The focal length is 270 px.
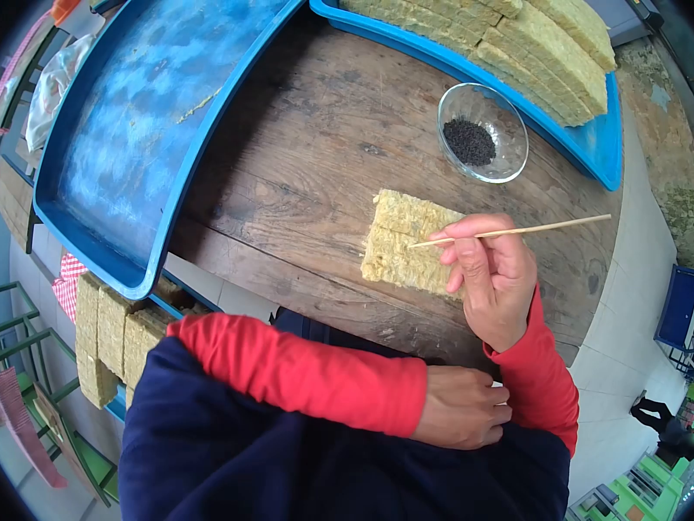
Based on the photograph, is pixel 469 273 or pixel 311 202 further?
pixel 311 202

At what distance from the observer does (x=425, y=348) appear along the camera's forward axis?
241 millimetres

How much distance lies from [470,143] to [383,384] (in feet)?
0.732

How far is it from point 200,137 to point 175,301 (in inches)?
15.20

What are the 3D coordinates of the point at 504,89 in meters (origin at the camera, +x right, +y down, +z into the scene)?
(0.141, -0.156, 0.172)

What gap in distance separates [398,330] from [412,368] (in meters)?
0.051

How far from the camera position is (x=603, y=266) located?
245mm

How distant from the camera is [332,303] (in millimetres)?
232

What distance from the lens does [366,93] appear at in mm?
215

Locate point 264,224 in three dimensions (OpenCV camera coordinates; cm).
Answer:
(-7.2, -3.1, 22.1)

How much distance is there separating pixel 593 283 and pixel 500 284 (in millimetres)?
248

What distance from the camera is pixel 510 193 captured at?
0.231 m

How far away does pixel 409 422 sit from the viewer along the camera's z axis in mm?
164

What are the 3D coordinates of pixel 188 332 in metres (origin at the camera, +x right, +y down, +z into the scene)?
(-0.137, 0.061, 0.194)

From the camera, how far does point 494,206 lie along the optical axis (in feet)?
0.762

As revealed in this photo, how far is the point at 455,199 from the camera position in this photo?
0.230 meters

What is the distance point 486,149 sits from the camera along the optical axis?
0.213 meters

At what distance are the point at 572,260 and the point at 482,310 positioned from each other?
202 millimetres

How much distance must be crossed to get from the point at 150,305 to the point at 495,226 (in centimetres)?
51.1
